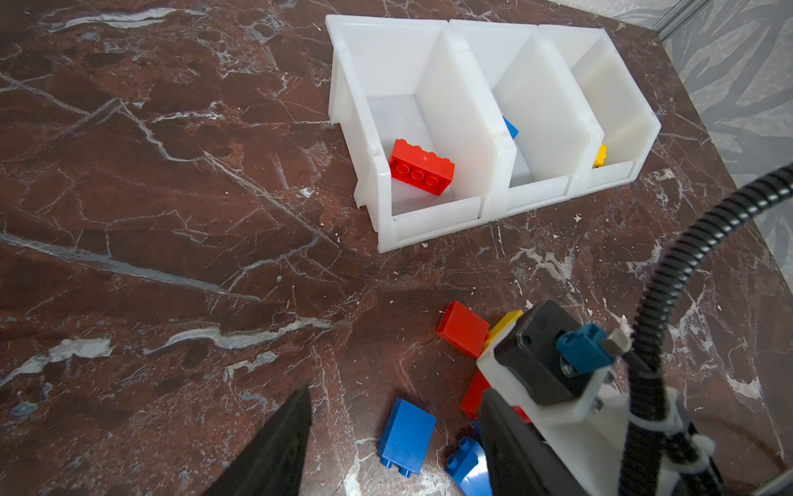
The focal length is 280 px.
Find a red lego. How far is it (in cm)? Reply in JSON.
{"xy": [416, 166], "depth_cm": 26.6}
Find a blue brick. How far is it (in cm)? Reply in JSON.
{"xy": [403, 447], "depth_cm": 20.7}
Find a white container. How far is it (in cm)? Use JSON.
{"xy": [538, 95], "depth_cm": 32.2}
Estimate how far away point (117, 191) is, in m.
0.218
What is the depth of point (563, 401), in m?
0.117
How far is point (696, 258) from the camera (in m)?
0.096
